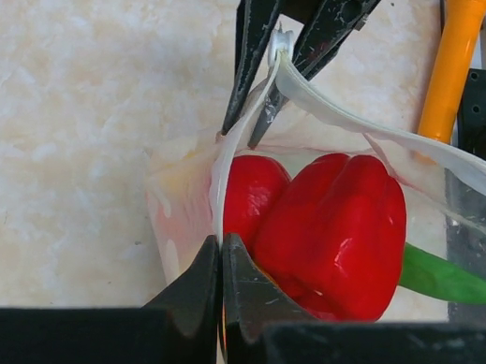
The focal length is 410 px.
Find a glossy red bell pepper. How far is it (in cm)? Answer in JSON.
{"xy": [329, 244], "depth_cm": 19.9}
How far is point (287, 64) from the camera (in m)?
0.18
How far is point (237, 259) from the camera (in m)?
0.12
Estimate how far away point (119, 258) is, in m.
0.38
